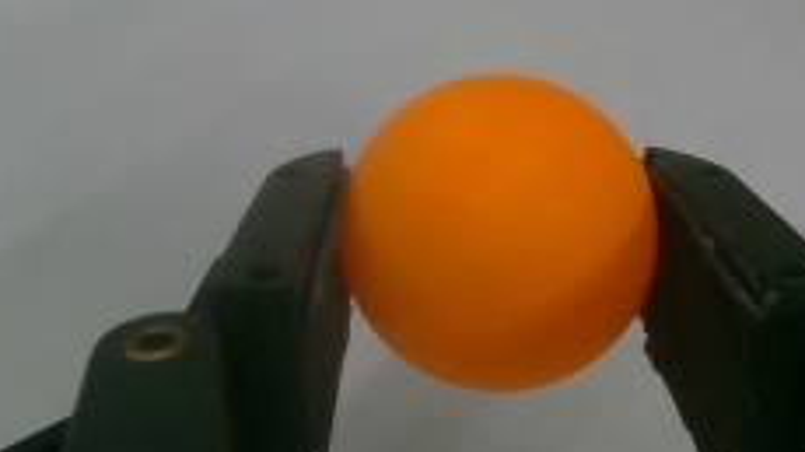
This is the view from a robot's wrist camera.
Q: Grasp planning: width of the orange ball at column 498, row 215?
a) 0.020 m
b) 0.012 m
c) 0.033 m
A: c)
